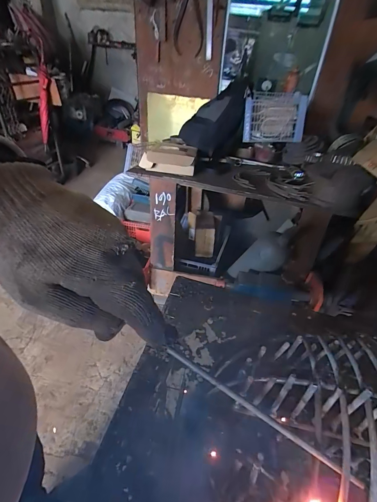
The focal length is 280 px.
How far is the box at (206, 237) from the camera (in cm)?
169.9
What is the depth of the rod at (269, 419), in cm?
21.4
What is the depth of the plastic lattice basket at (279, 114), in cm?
139.3
